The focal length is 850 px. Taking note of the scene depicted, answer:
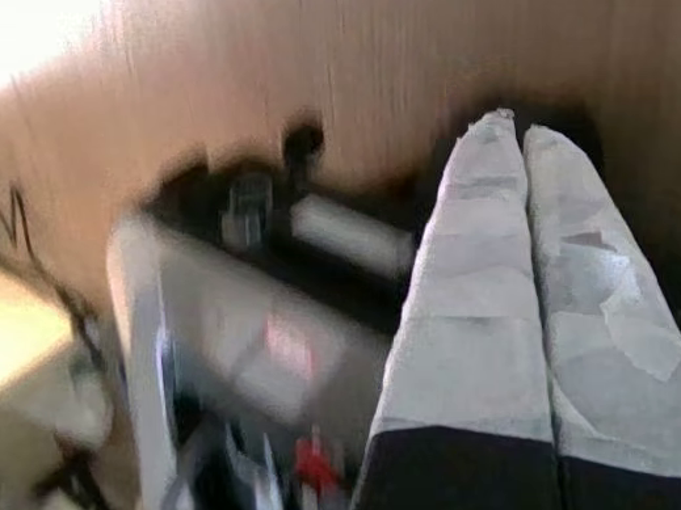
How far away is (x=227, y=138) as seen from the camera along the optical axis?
78.2cm

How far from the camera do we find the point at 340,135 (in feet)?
2.199

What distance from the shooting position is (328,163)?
0.698 meters

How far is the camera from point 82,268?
1.213m

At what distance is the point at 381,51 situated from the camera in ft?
1.932

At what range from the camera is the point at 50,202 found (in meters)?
1.156

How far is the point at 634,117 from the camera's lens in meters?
0.476

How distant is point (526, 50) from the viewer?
503 mm

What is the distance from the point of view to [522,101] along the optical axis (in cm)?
52.6
